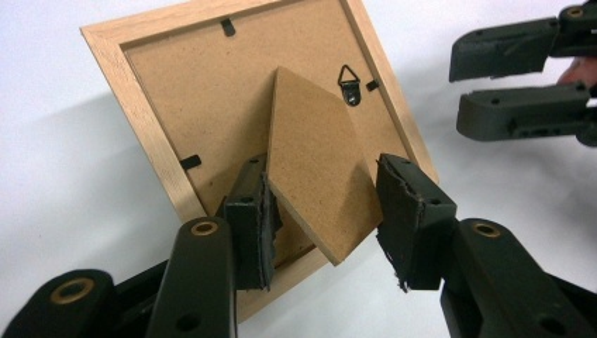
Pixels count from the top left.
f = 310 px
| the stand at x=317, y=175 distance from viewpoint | 8.3 centimeters |
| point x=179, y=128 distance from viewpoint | 10.2 centimeters |
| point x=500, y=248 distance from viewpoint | 6.2 centimeters |
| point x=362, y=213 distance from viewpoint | 8.4 centimeters |
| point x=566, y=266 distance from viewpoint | 19.0 centimeters |
